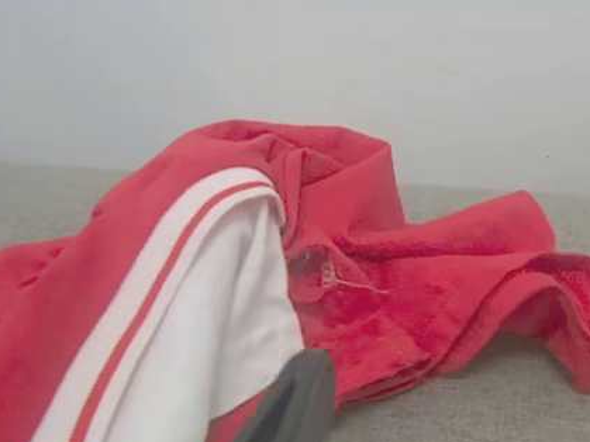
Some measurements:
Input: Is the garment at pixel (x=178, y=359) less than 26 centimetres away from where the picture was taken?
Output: yes
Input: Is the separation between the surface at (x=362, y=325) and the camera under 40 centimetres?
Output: yes
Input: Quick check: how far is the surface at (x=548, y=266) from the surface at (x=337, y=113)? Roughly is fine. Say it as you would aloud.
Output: thirty-five centimetres
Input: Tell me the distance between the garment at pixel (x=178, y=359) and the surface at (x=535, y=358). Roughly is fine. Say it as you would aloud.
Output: thirteen centimetres
